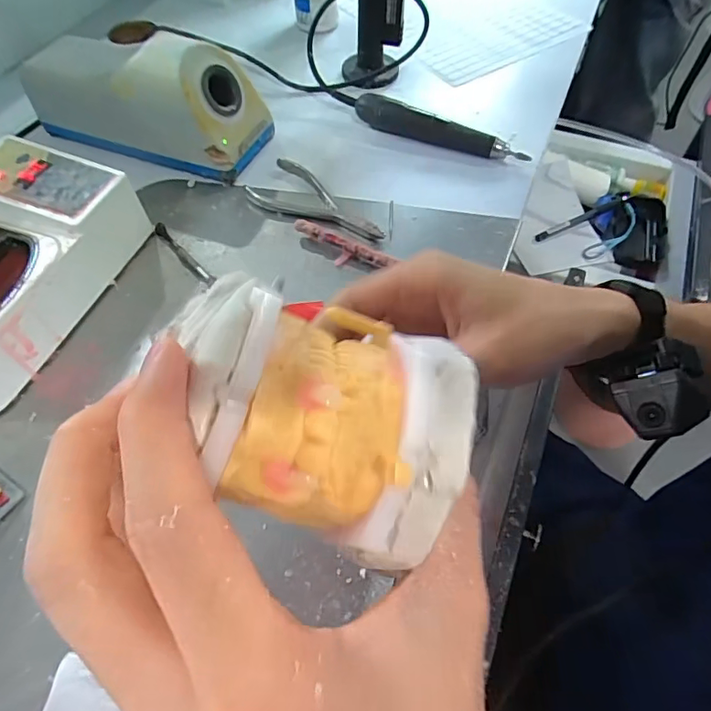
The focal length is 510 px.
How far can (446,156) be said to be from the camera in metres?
0.46

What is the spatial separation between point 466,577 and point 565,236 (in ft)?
1.77

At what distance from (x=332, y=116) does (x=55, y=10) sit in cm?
51.4

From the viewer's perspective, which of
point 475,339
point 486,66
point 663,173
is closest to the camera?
point 475,339

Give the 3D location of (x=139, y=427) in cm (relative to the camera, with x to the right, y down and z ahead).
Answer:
(-4.4, 1.5, 10.6)

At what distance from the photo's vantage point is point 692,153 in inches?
26.14

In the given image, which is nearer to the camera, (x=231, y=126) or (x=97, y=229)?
(x=97, y=229)

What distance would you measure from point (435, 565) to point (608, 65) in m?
1.37

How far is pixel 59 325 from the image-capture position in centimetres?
35.6

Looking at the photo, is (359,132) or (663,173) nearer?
(359,132)

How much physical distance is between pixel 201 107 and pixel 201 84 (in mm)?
20

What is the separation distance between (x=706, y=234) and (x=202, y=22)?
722mm

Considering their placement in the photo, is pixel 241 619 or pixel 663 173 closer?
pixel 241 619

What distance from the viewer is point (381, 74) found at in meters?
0.53

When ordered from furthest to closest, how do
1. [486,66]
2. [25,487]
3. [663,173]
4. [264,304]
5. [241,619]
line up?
[663,173] → [486,66] → [25,487] → [264,304] → [241,619]

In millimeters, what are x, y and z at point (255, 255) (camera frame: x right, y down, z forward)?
(-79, -79, 398)

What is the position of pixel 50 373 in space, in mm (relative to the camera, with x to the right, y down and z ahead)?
(-209, 12, 351)

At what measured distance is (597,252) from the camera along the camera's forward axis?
22.80 inches

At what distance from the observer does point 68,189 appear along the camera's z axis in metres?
0.36

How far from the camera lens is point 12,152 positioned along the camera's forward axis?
377mm

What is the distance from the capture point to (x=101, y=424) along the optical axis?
0.395 ft

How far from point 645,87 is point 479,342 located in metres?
1.38

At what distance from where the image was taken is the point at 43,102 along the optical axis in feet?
1.52
